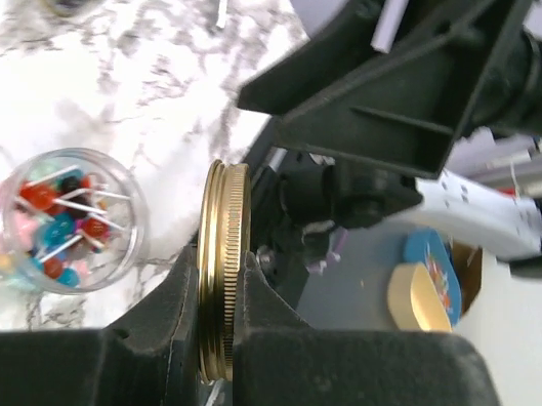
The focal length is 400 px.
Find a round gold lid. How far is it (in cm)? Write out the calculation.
Location: (223, 238)
Edge pixels: (215, 378), (227, 166)
Apparent size = sqrt((227 - 215)^2 + (378 - 166)^2) = 212 px
Actual size ≈ 6.7 cm
Depth = focal length * actual size / apparent size = 400 * 6.7 / 212 = 12.6 cm
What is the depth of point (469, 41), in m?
0.167
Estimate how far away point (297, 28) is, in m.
0.559
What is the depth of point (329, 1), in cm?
58.4
